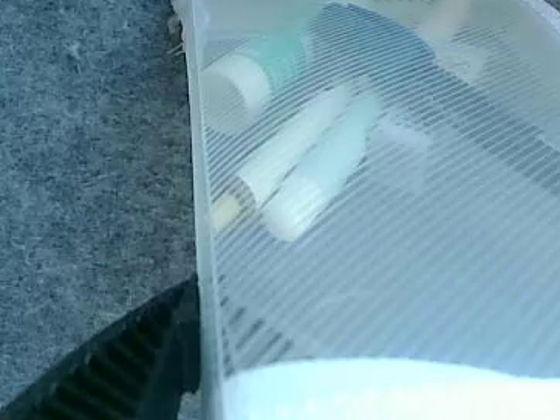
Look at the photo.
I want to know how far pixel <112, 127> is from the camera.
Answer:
251 mm.
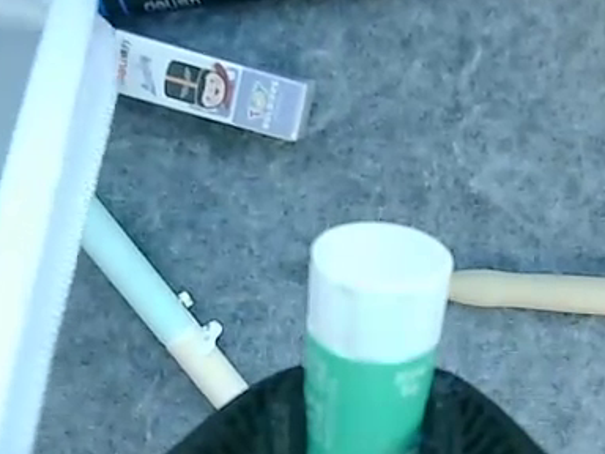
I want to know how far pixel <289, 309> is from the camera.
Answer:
224 mm.
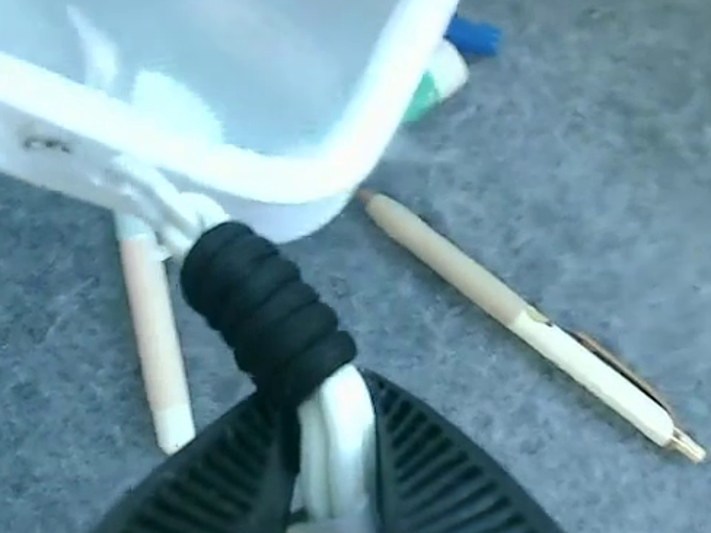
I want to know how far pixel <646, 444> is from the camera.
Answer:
226 mm.
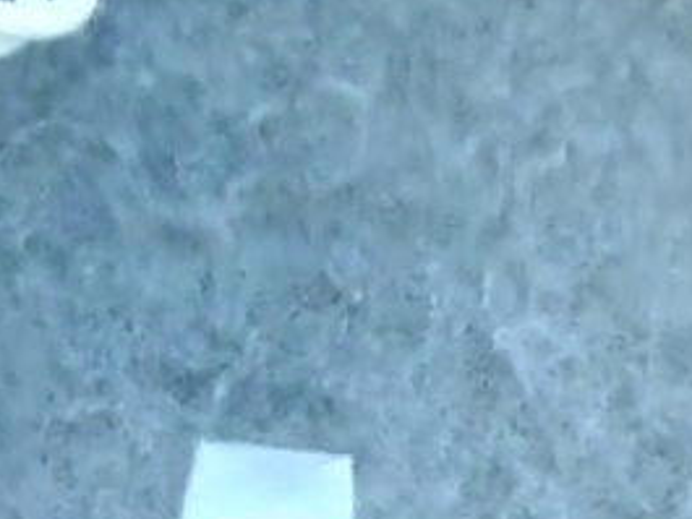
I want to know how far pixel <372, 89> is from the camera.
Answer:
238 mm.
